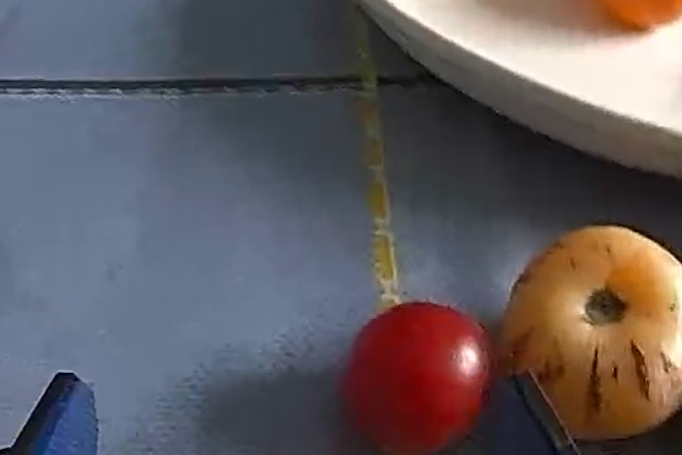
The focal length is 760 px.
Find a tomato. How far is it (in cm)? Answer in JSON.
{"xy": [418, 362], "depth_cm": 14.1}
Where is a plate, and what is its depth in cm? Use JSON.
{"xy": [677, 102], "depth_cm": 23.4}
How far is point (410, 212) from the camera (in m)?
0.204
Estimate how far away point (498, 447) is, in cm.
10.7
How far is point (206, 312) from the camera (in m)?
0.181
